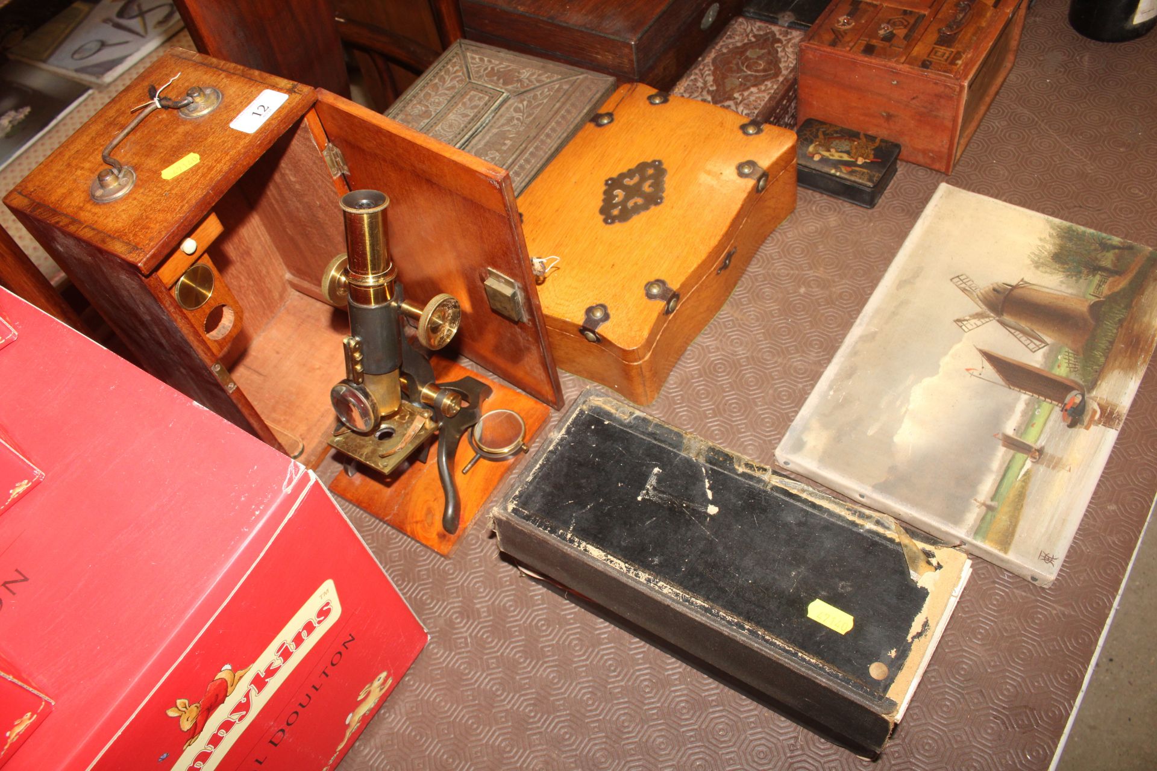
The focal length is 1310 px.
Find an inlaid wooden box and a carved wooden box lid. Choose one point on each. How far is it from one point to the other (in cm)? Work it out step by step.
Inlaid wooden box: at (651, 229), depth ~ 100.6 cm
Carved wooden box lid: at (501, 105), depth ~ 109.8 cm
Difference across the image ~ 16.6 cm
Depth difference = 109.8 - 100.6 = 9.2 cm
Distance = sqrt(difference across the image**2 + depth difference**2) = sqrt(16.6**2 + 9.2**2) = 19.0 cm
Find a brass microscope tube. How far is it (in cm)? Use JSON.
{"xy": [374, 296], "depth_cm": 86.0}
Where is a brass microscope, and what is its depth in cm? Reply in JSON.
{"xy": [393, 361], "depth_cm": 88.6}
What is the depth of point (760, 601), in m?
0.82
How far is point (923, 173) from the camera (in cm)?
114.3
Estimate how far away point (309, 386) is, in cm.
107.4
